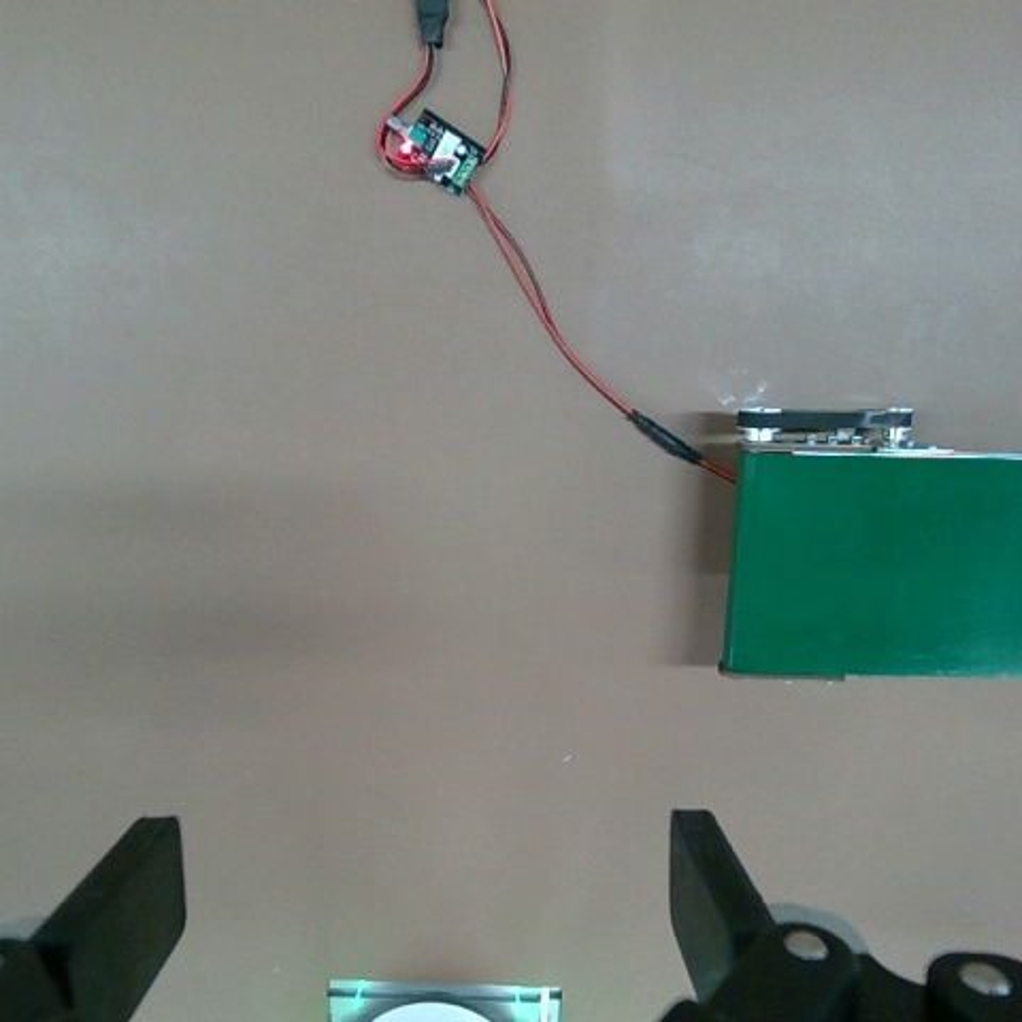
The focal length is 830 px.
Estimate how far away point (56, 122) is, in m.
0.547
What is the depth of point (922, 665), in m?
0.542
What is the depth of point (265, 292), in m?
0.569
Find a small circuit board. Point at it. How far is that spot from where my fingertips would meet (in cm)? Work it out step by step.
Where the fingertips would meet: at (431, 832), depth ≈ 16.4 cm
Small circuit board: at (450, 150), depth ≈ 53.9 cm
Forward = object depth - fingertip depth = 53.9 - 16.4 = 37.5 cm
Right of the fingertips ≈ -1.2 cm
Down from the fingertips ≈ -30.5 cm
Total distance = √(forward² + right² + down²) = √(37.5² + (-1.2)² + (-30.5)²) = 48.4 cm
